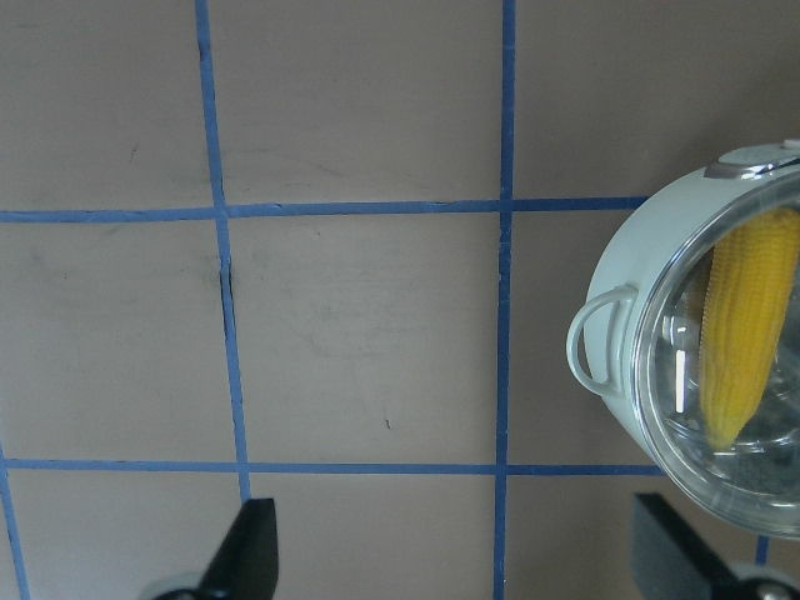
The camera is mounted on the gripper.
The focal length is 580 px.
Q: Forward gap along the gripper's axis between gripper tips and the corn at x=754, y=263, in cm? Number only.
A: 23.2
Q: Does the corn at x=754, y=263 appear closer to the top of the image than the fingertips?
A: yes
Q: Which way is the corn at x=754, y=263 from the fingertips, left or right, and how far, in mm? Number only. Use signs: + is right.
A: +222
